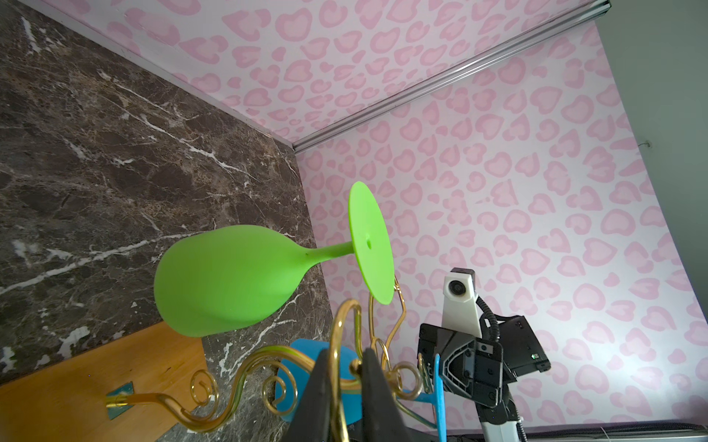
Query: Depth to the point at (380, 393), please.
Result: ~7cm
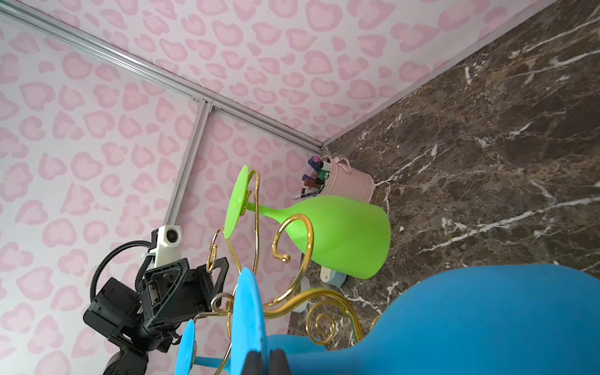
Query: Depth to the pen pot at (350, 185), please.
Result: ~65cm
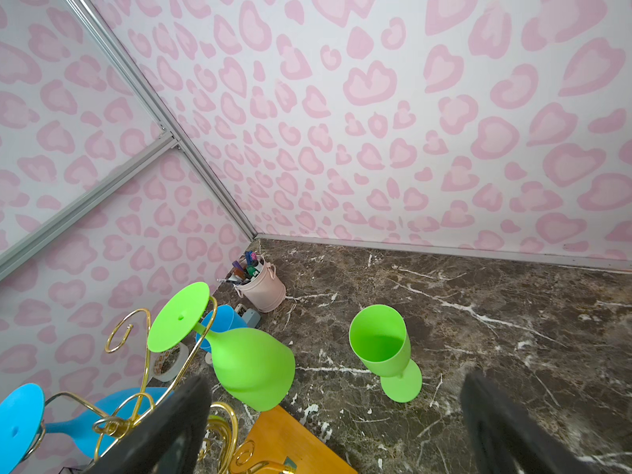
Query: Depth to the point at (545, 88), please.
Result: ~35cm
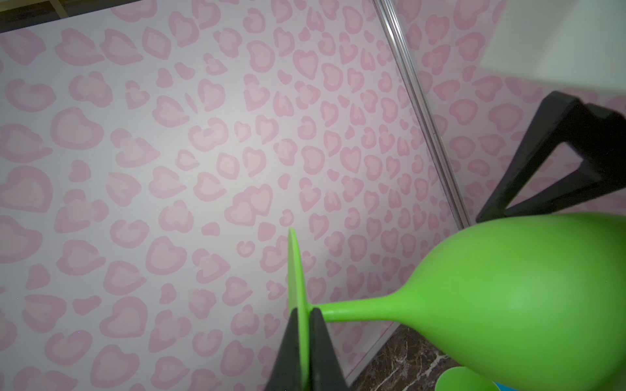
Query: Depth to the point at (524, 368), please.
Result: ~8cm
